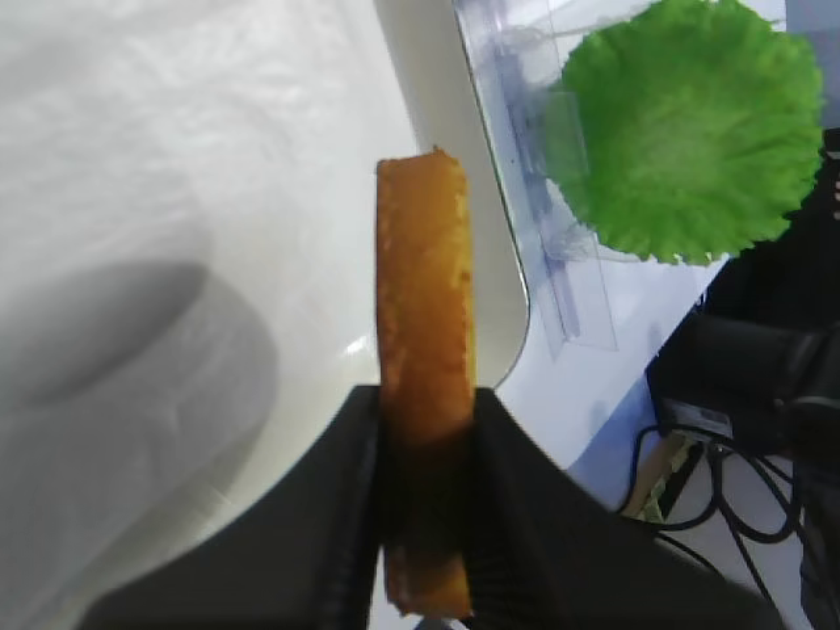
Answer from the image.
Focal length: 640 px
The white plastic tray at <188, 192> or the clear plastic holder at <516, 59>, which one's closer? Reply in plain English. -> The white plastic tray is closest.
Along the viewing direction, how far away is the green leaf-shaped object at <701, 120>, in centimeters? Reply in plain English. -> About 27.7 centimetres from the camera.
